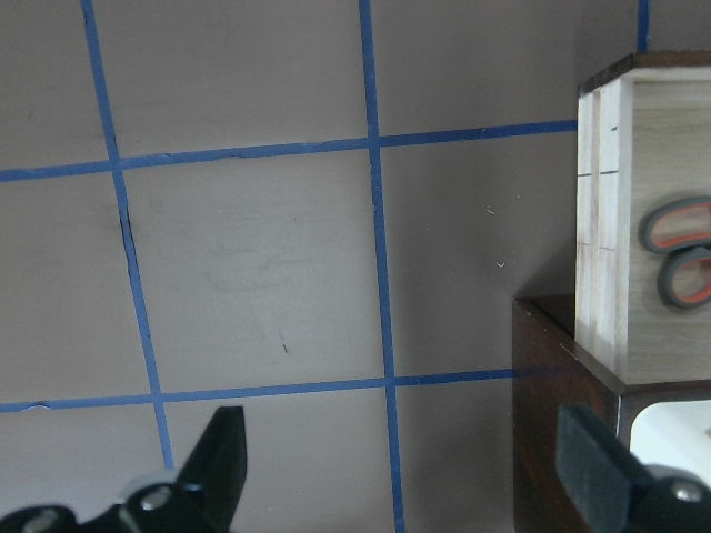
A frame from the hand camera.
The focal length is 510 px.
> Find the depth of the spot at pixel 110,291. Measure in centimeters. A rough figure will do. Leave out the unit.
50
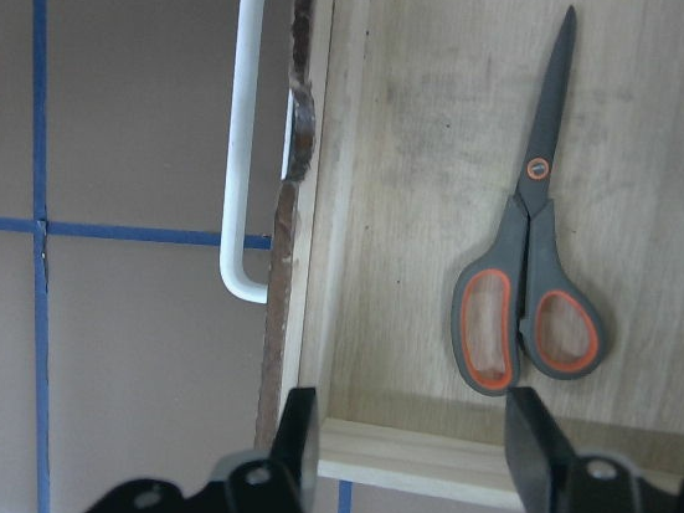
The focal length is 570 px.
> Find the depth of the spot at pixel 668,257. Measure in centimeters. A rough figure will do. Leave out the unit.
28
